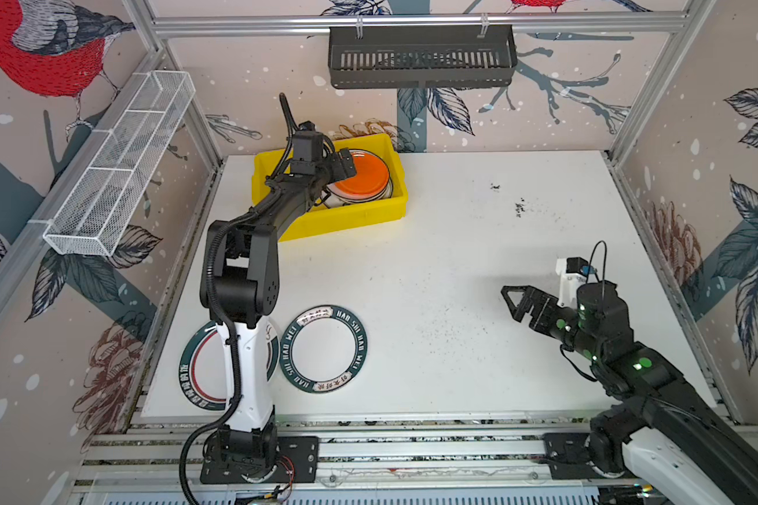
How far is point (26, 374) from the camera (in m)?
0.656
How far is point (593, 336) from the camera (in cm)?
62.0
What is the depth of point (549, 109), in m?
1.188
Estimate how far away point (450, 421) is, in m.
0.808
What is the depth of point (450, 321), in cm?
92.2
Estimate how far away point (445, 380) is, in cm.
84.4
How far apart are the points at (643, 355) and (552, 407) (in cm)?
28.0
